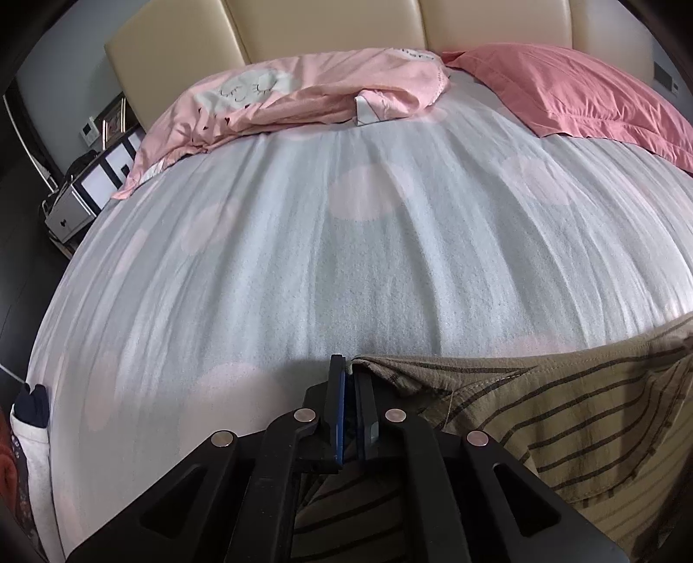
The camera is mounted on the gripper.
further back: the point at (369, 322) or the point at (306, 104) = point at (306, 104)
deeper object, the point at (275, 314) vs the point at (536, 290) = point at (275, 314)
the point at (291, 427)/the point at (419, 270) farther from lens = point at (419, 270)
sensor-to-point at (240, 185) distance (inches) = 9.6
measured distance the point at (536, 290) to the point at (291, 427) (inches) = 4.9
